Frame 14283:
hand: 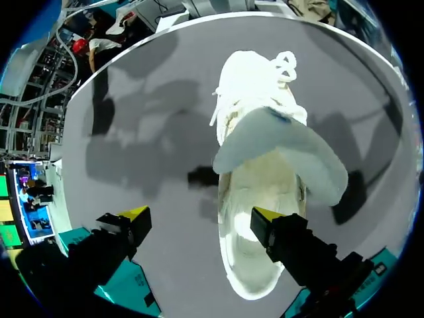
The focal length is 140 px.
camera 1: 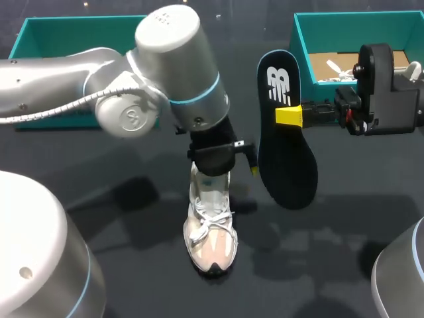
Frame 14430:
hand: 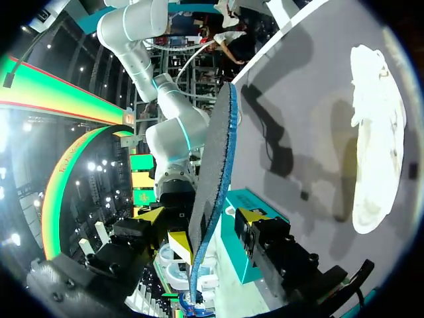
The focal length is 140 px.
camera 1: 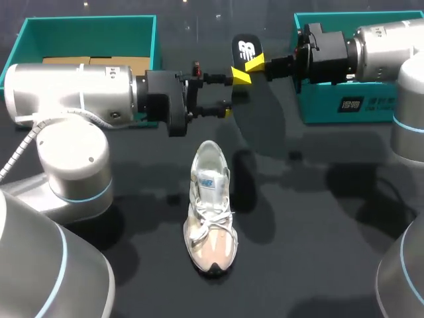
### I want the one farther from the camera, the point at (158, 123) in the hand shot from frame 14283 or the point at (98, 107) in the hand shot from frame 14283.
the point at (98, 107) in the hand shot from frame 14283

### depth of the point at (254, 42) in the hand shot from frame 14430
~141.7 cm

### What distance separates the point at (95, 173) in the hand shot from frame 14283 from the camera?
~30.2 cm

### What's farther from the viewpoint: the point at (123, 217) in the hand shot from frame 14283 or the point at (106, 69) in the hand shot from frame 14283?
the point at (106, 69) in the hand shot from frame 14283

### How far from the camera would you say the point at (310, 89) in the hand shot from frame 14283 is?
~16.1 cm

